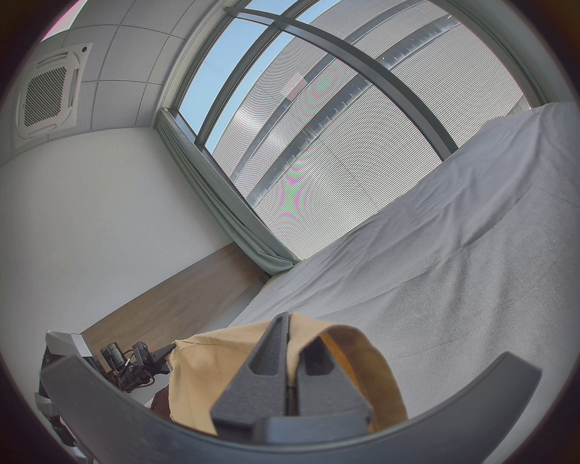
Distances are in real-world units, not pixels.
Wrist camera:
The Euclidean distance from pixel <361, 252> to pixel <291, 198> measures 2.5 feet.
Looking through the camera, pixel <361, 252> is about 1.8 feet away.
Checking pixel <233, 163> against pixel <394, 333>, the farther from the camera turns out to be pixel <233, 163>.
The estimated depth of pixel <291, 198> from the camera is 3.9 feet.
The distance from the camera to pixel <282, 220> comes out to 4.1 feet.
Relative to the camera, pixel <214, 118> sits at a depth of 4.2 feet.
